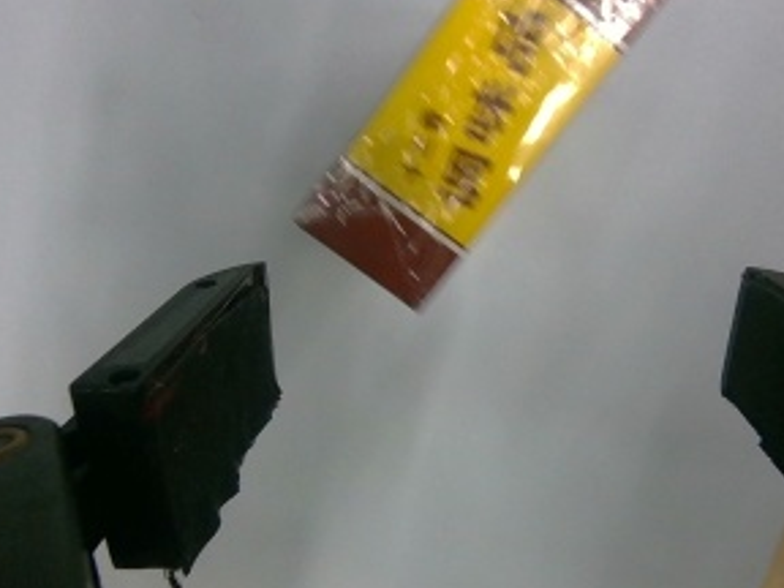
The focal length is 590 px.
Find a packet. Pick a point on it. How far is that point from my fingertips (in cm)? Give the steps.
Where the fingertips would meet: pixel (497, 320), depth ≈ 11.4 cm
Packet: pixel (485, 118), depth ≈ 8.2 cm
Forward = object depth - fingertip depth = 8.2 - 11.4 = -3.2 cm
Right of the fingertips ≈ -0.4 cm
Down from the fingertips ≈ -3.0 cm
Straight-line distance = √(forward² + right² + down²) = √((-3.2)² + (-0.4)² + (-3.0)²) = 4.4 cm
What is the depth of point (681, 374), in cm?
22.2
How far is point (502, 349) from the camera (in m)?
0.22
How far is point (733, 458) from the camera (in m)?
0.23
